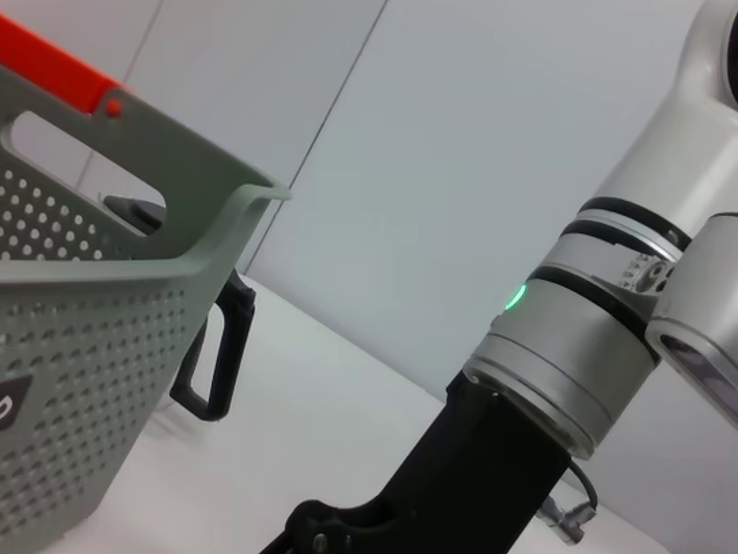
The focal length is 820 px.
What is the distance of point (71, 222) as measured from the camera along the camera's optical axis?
0.451m

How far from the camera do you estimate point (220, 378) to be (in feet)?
1.749

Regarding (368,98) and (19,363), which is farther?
(368,98)

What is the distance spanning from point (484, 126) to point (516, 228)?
0.122 meters

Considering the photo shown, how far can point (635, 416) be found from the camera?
0.901 m

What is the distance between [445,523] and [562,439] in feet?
0.199

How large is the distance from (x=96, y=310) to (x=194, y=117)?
0.507 meters

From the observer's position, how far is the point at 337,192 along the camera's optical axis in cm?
101.0

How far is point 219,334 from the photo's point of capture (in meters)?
0.770

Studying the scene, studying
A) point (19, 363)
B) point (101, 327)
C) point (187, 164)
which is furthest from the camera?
point (187, 164)

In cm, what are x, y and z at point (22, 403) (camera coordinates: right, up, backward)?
(-11.7, -4.3, -27.9)

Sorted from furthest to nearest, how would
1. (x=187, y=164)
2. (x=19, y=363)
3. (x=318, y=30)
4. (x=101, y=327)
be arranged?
(x=318, y=30) > (x=187, y=164) > (x=101, y=327) > (x=19, y=363)

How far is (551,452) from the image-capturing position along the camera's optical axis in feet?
1.150

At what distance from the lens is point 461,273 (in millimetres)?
960

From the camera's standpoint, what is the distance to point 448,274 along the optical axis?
966 mm

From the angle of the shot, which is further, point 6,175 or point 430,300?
point 430,300

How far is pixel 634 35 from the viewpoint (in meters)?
0.896

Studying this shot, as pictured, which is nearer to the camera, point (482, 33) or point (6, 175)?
point (6, 175)

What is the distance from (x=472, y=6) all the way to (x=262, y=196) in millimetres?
683

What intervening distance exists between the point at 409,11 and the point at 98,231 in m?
0.632

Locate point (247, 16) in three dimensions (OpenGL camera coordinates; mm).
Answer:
(-112, 239, -764)

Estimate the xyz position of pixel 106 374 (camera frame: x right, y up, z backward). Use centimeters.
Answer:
(-10.3, -3.8, -32.4)

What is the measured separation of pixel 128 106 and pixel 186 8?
10.60 inches
